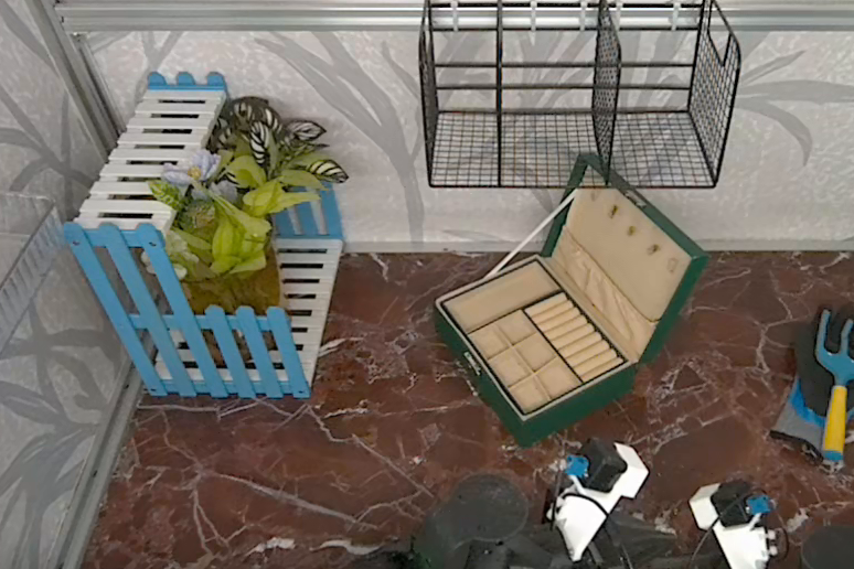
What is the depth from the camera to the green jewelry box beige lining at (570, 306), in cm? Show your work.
Edge pixels: (478, 395), (662, 217)
Real size ≈ 31.4 cm
Apparent size = √((662 − 478)² + (395 − 217)²) = 256 px
Focal length ≈ 810 px
Distance from the camera = focal length × real size ÷ apparent size = 810 × 31.4 ÷ 256 = 99.4 cm
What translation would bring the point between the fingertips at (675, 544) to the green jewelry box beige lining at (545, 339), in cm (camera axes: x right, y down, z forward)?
-9.8, -16.4, 36.2
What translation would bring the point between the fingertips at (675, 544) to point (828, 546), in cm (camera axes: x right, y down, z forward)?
10.9, -1.3, -5.4
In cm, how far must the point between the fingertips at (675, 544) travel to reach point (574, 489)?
13.4
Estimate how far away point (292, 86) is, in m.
1.06
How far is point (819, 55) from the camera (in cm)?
103.4
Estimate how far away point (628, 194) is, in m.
1.01
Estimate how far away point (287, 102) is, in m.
1.07
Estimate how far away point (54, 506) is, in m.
1.00
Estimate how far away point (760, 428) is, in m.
1.03
